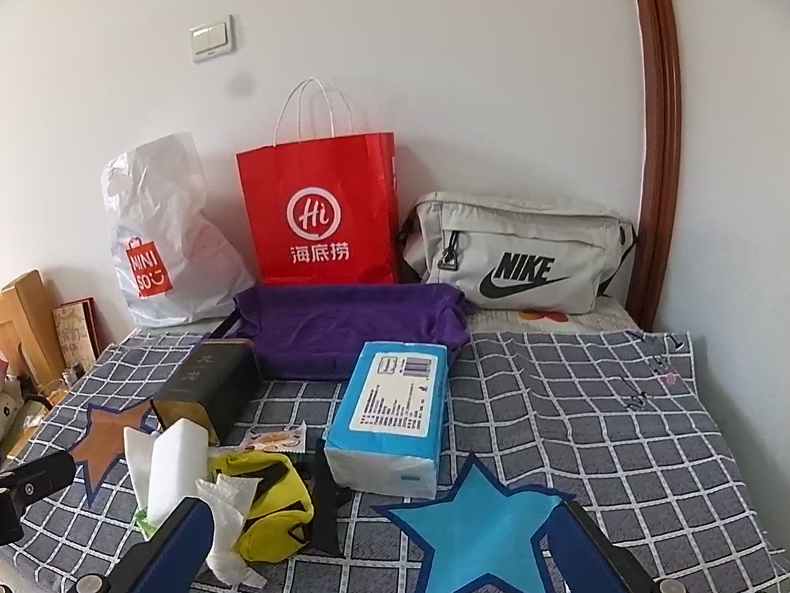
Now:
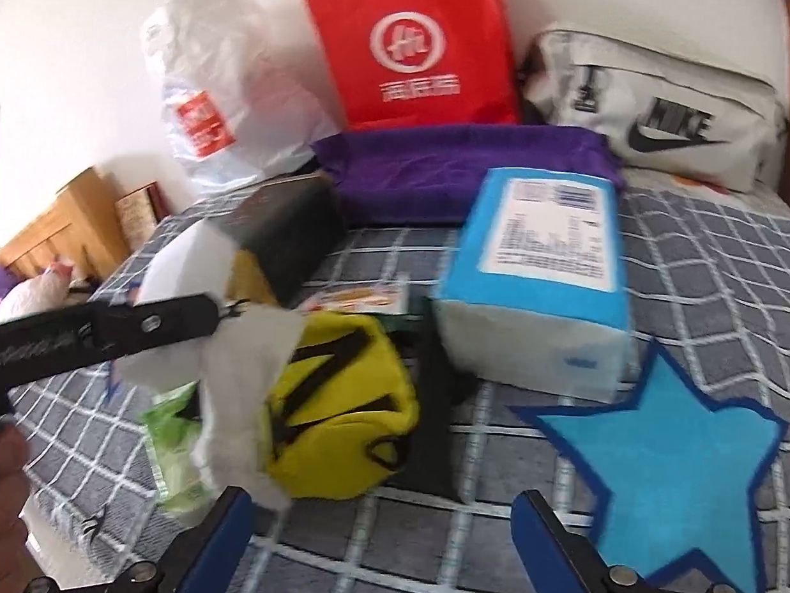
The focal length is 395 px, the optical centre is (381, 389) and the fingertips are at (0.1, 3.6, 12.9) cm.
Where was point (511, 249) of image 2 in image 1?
[370, 413]
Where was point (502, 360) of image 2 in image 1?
[364, 479]
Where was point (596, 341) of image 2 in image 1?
[417, 466]
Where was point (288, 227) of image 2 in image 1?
[225, 384]
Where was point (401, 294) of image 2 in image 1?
[303, 436]
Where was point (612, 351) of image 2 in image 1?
[427, 470]
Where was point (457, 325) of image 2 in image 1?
[336, 461]
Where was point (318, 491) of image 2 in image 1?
[262, 557]
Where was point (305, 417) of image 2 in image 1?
[251, 515]
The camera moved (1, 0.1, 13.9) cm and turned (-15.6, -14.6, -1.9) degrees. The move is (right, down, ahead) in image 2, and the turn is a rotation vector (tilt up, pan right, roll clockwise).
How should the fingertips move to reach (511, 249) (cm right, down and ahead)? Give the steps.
In image 1: (370, 413)
Lens distortion: too large to triangulate
Depth by eye ≈ 17.9 cm
Right of the camera ≈ 6.4 cm
Down from the camera ≈ -6.9 cm
Offset = (right, down, depth) − fingertips = (6.4, -6.9, 17.9) − (0.1, 3.6, 12.9) = (6.3, -10.5, 5.0) cm
Between the fingers? no
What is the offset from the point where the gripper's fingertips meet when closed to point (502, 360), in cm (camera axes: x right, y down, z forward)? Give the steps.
In image 1: (364, 479)
Lens distortion: too large to triangulate
Depth by eye ≈ 18.7 cm
Right of the camera ≈ 5.9 cm
Down from the camera ≈ -1.4 cm
Offset = (right, down, depth) − fingertips = (5.9, -1.4, 18.7) − (0.1, 3.6, 12.9) = (5.8, -5.0, 5.8) cm
Between the fingers? no
